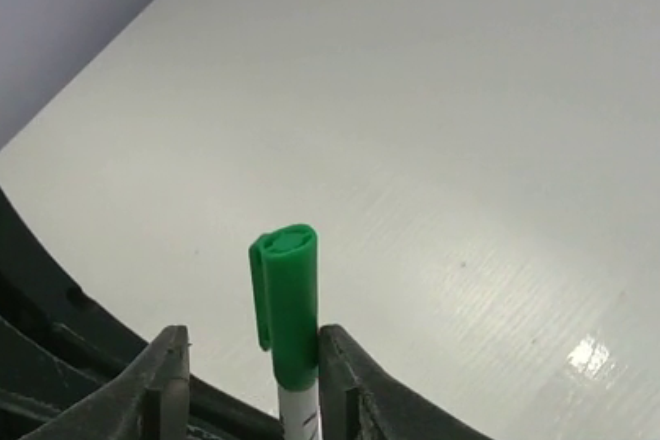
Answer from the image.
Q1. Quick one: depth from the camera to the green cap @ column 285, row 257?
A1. About 13.0 centimeters.

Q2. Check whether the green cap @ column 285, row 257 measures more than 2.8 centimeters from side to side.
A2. no

